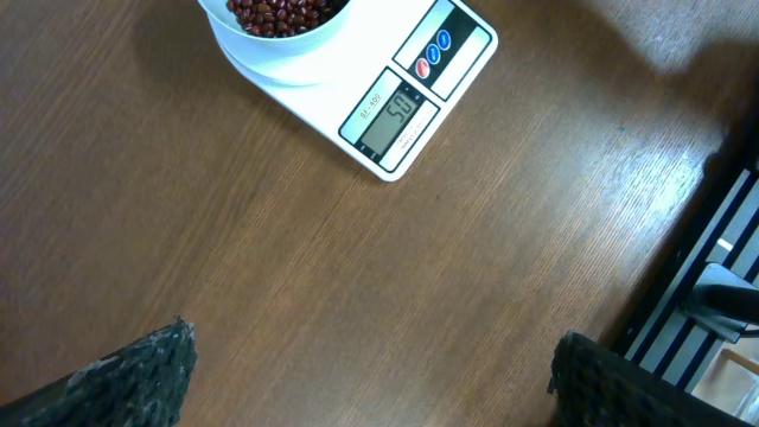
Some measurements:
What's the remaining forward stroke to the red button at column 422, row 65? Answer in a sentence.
In the pointing direction, the distance still to close between the jaws and the red button at column 422, row 65 is 0.260 m.
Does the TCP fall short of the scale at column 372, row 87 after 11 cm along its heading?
yes
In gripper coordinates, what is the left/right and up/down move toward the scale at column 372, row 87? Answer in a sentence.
The in-plane displacement from the gripper axis to the scale at column 372, row 87 amounts to 0.006 m left and 0.028 m up.
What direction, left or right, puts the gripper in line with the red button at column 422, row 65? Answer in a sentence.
The red button at column 422, row 65 is positioned to the gripper's right.
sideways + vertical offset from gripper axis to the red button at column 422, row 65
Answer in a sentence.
To center the red button at column 422, row 65 on the tool axis, the gripper moves 0.034 m right and 0.043 m up.
